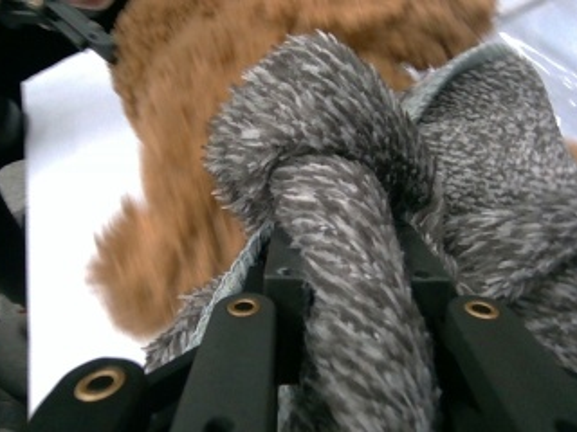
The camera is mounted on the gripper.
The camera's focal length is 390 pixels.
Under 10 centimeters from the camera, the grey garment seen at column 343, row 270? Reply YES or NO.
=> YES
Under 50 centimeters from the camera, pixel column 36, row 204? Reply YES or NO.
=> YES
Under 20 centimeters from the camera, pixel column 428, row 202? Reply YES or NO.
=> YES
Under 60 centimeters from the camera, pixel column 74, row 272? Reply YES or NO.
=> YES
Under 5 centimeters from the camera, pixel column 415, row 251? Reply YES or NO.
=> NO
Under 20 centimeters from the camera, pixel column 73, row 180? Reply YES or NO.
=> NO
